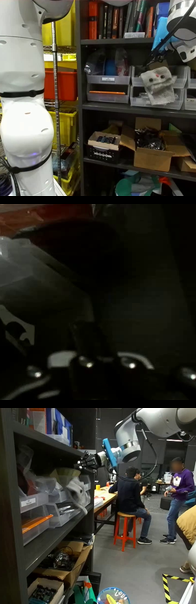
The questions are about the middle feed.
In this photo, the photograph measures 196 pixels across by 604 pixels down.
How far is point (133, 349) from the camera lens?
476 mm

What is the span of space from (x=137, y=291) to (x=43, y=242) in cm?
18.9

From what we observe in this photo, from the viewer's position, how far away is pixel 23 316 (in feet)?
1.295

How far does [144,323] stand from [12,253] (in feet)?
0.847

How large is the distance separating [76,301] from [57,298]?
1.81 inches

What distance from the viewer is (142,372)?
12.7 centimetres

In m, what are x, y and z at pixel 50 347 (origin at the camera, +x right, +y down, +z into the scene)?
(-0.056, 0.053, 0.419)

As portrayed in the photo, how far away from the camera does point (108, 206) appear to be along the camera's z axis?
1.134 feet

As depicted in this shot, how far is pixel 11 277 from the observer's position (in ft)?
0.940

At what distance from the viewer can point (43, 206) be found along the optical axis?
320mm

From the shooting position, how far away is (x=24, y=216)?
311 millimetres

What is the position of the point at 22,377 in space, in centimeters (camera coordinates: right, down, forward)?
(-2.4, 2.4, 11.2)

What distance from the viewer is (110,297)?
1.608 ft

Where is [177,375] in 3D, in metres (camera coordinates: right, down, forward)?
(0.025, 0.025, 0.128)

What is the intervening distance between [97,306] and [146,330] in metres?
0.069

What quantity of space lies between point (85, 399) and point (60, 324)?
1.090 feet

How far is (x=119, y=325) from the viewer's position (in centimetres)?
48.2
